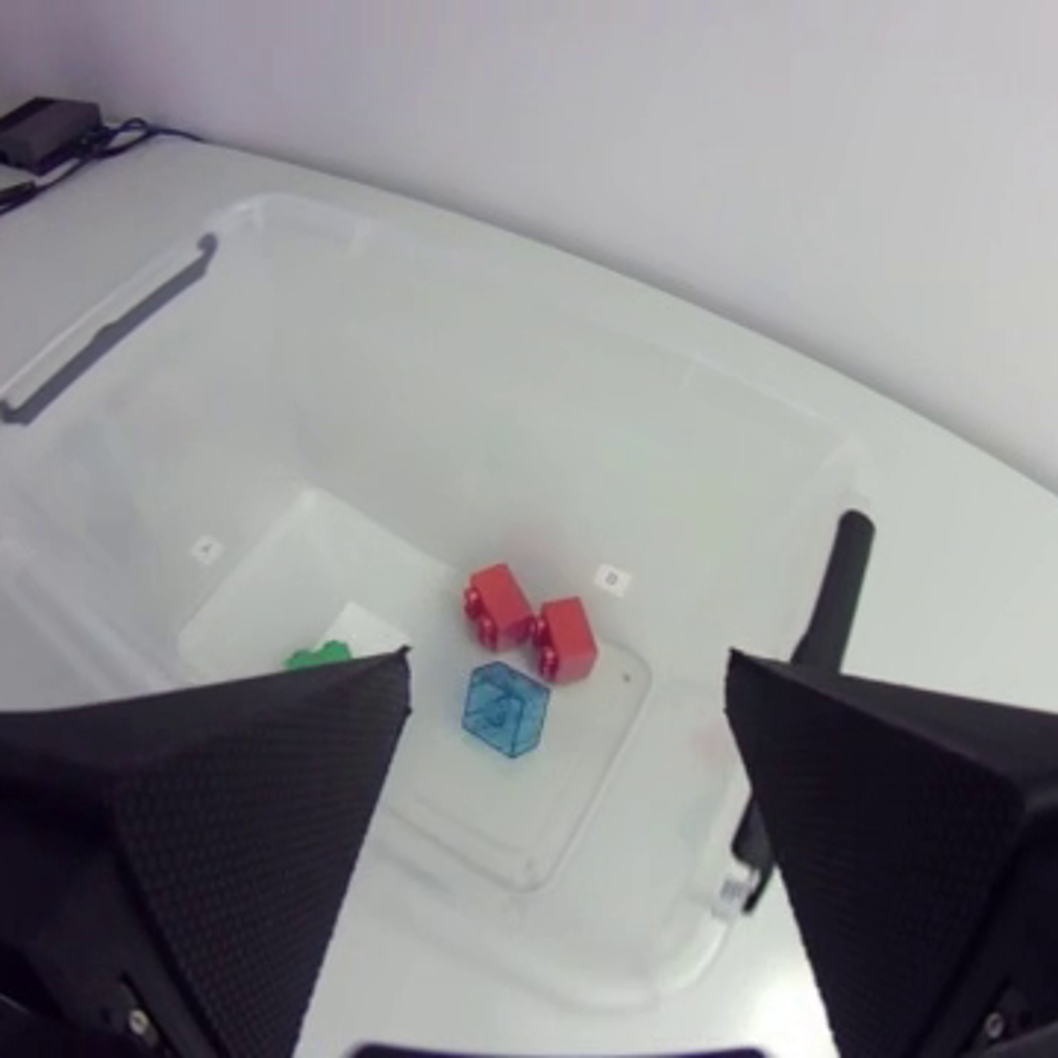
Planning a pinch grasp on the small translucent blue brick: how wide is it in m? 0.036m
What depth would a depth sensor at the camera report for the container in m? 0.327m
